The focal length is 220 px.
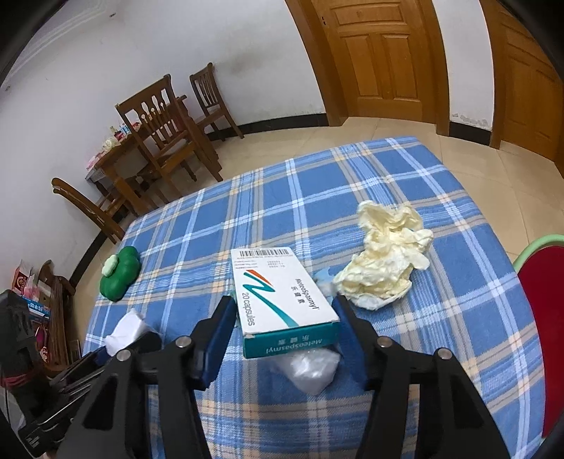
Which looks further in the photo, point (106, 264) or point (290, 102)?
point (290, 102)

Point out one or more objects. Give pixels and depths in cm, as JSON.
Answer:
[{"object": "white-and-teal cardboard medicine box", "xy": [282, 300], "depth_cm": 11.1}]

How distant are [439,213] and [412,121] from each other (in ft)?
5.79

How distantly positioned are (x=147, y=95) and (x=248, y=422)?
144.7 cm

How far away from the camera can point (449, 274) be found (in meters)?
0.13

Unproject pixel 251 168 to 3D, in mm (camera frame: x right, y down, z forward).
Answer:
(-237, -582, 1563)

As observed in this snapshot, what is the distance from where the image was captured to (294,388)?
0.404 feet

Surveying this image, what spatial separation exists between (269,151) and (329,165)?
1551 millimetres

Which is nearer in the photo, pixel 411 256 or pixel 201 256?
pixel 411 256

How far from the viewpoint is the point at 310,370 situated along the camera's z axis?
9.8 cm

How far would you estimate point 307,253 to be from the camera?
0.19m

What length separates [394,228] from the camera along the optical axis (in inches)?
5.20

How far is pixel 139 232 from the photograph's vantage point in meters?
0.35

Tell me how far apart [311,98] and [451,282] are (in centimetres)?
183.8

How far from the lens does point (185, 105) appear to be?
201.4 centimetres

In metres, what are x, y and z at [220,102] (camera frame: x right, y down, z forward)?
(-0.614, -1.411, 1.748)

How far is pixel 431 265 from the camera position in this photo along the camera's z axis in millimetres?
139
